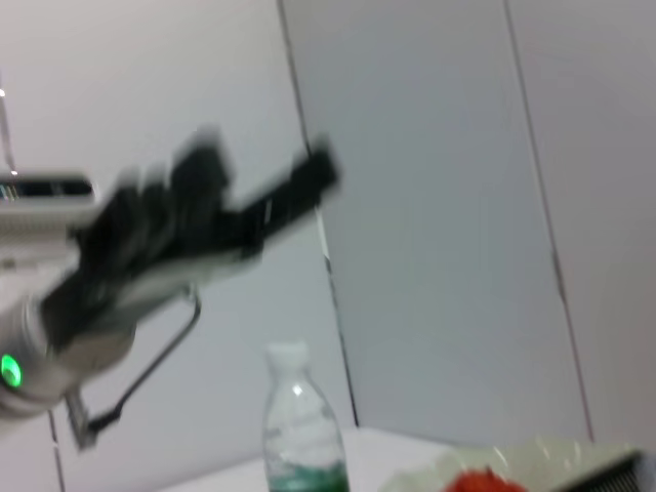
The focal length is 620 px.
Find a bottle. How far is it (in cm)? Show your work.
Position in the image: (298, 432)
Opposite edges: (263, 422), (335, 415)
Size in the image = sqrt((335 - 263)^2 + (422 - 415)^2) = 72 px
Actual size ≈ 5.3 cm
Depth = focal length * actual size / size in the image = 620 * 5.3 / 72 = 45.6 cm
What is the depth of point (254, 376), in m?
0.871
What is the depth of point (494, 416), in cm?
70.4
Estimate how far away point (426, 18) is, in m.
0.712
